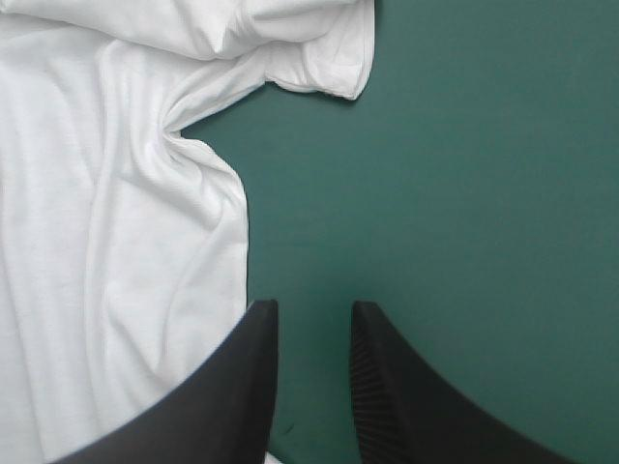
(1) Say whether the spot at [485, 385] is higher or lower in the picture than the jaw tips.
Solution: Lower
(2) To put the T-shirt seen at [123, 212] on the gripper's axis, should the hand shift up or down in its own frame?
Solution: down
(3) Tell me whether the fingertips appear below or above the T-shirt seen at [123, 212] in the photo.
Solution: Below
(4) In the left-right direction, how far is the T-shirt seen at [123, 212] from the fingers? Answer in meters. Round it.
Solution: left 0.13
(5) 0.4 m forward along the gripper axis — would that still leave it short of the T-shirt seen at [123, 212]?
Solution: No
